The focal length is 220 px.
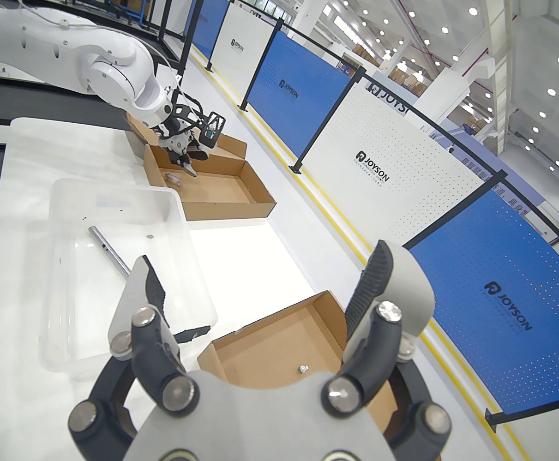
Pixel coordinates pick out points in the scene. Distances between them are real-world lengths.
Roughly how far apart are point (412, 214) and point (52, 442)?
2113 millimetres

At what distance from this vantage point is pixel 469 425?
56.30 inches

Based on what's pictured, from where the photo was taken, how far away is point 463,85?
2.455 metres

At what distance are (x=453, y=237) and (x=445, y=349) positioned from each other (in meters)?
0.890

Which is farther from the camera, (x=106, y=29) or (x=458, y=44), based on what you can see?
(x=458, y=44)

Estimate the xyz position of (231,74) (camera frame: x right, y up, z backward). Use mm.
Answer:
(-717, 2280, -3211)

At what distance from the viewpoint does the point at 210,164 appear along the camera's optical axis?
0.702 meters

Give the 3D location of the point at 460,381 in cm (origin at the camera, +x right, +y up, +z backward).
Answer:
(134.4, -112.5, -159.1)

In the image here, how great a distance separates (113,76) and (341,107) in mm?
2166

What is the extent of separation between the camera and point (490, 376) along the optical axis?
4.972ft

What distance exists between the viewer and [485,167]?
155.6 cm

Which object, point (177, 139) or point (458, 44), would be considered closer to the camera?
point (177, 139)

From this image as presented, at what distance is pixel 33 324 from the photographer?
10.44 inches

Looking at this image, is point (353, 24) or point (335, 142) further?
point (353, 24)

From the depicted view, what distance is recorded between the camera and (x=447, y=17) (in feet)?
9.891

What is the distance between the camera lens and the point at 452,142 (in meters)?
1.700

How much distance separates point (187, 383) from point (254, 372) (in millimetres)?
384

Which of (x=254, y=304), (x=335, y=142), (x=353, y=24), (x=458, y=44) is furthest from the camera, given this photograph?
(x=353, y=24)

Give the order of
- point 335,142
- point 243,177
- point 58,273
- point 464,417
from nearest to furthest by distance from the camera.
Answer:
point 58,273 < point 243,177 < point 464,417 < point 335,142

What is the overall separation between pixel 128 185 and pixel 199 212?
16.9cm

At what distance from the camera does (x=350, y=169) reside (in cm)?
209.1

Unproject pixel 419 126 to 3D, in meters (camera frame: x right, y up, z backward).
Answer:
(1.175, 0.856, -1.861)

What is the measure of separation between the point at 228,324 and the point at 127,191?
12.47 inches
